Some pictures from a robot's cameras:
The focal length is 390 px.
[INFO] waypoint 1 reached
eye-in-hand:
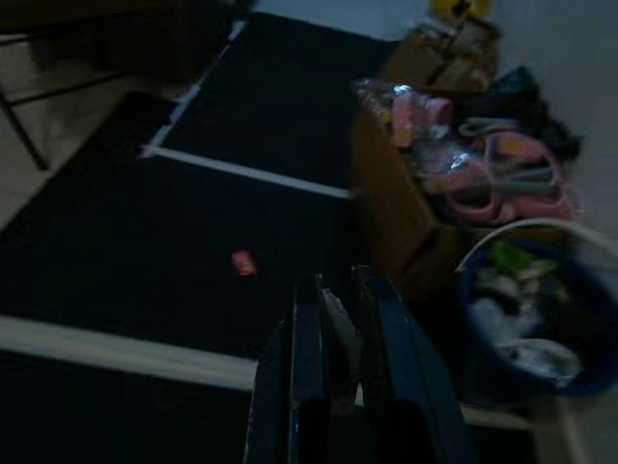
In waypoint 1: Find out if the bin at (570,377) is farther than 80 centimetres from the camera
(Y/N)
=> N
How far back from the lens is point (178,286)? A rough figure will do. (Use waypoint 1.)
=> About 91 centimetres
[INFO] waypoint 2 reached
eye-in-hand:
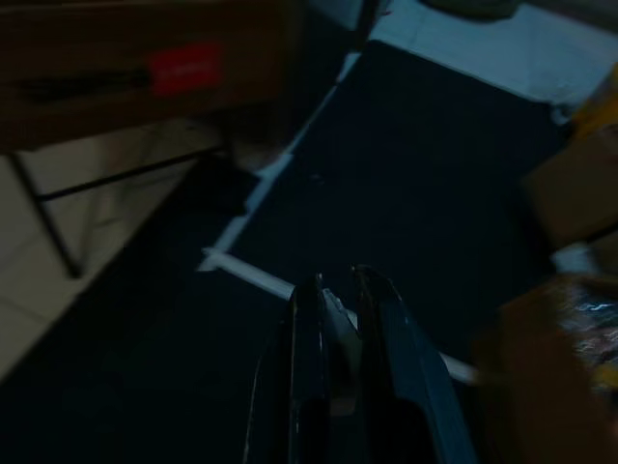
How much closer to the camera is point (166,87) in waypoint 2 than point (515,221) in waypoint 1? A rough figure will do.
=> 23 centimetres
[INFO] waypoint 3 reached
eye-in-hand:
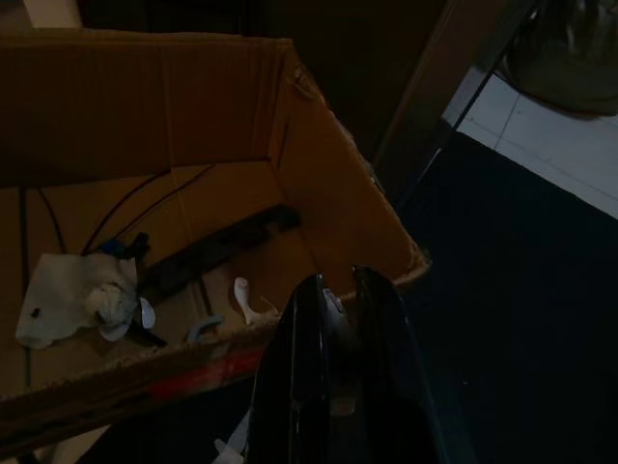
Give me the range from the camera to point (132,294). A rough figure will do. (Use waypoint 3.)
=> About 38 centimetres
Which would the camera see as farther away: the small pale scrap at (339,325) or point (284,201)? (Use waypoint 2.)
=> Point (284,201)
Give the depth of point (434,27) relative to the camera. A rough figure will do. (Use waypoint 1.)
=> About 135 centimetres
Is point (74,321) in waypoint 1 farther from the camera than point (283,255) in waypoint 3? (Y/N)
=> Y
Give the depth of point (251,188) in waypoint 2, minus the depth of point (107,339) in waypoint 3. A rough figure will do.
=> 64 centimetres
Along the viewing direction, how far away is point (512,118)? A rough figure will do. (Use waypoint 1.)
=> About 91 centimetres
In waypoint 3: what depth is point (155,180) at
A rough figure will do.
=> About 48 centimetres
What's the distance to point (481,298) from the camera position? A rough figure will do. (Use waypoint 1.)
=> About 70 centimetres
